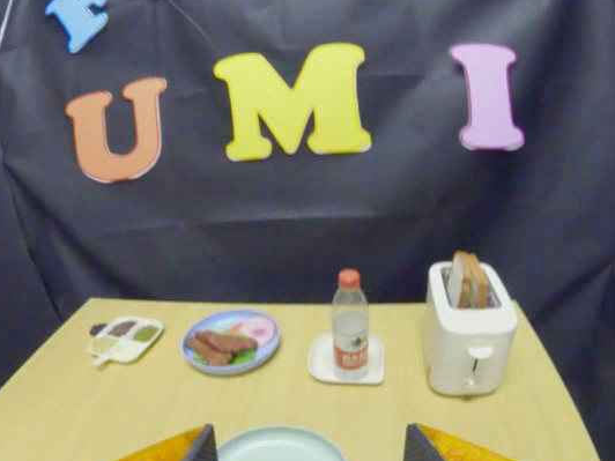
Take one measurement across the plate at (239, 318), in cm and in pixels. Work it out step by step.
Real size ≈ 20.8 cm
Opposite edges: (182, 352), (279, 333)
Apparent size = √((279 - 182)² + (352 - 333)²) = 99 px
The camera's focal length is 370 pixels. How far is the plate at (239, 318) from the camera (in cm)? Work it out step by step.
Depth = focal length · real size / apparent size = 370 · 20.8 / 99 = 77.7 cm
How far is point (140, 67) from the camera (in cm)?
79.1
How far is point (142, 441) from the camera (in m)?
0.51
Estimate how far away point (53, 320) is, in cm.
106.8
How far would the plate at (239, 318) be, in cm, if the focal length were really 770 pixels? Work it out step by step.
Depth = focal length · real size / apparent size = 770 · 20.8 / 99 = 161.8 cm
